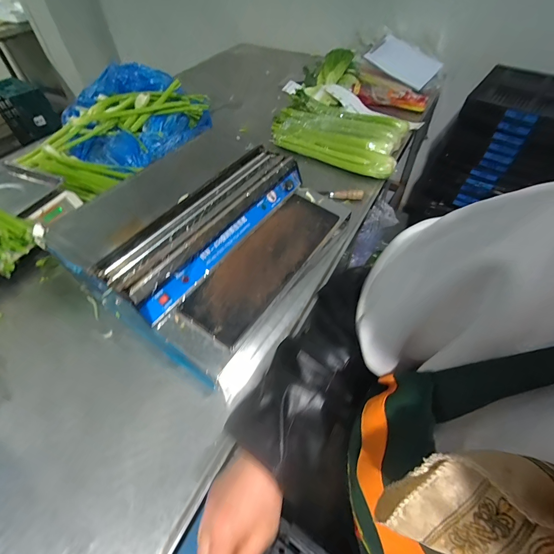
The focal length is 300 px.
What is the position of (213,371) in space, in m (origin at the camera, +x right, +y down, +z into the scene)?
(-0.102, 0.153, 0.487)

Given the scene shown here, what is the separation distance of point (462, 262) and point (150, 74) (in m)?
1.312

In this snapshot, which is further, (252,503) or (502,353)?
(252,503)

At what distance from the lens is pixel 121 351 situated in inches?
23.42

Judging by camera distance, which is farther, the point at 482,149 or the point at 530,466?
the point at 482,149

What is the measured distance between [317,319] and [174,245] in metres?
0.323

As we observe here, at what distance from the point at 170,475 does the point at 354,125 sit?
42.42 inches

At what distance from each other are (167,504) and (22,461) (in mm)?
251

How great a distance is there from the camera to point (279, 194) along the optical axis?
2.329 feet

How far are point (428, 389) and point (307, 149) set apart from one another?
0.921m

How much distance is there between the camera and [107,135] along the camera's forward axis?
105.2cm

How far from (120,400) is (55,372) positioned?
5.87 inches

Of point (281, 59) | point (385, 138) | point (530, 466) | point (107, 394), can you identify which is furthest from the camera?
point (281, 59)

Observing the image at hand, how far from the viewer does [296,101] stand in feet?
3.727

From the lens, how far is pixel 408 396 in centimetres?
22.1

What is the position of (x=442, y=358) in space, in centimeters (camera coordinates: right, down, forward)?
(10.9, 5.4, 19.8)

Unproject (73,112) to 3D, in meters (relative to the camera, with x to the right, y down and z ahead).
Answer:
(-0.751, -0.608, 1.117)

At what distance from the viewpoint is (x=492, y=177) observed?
123.4cm

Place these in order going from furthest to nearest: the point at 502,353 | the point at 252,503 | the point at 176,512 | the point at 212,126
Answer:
the point at 212,126, the point at 176,512, the point at 252,503, the point at 502,353

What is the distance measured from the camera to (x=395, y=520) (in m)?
0.161

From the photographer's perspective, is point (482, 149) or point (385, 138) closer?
point (385, 138)

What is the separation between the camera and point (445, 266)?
0.202 m

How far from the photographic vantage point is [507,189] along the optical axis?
1235mm
